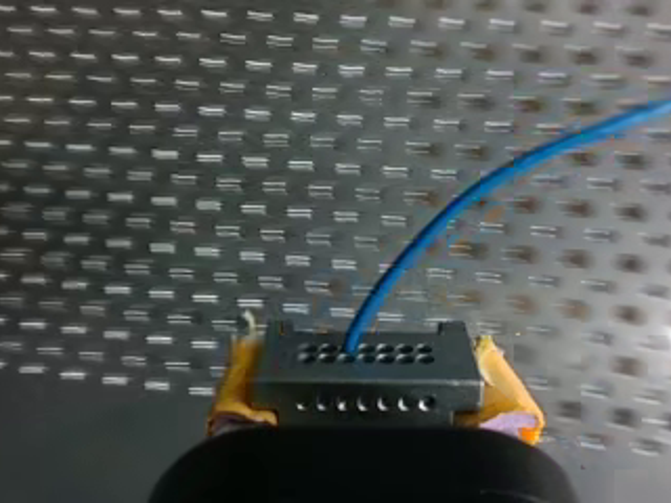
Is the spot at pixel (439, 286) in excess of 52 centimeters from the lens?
nope

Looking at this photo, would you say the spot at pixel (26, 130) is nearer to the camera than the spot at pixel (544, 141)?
nope

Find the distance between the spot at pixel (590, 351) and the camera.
approximately 24.4 centimeters

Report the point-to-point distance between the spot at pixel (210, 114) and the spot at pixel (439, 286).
approximately 12.2 centimeters

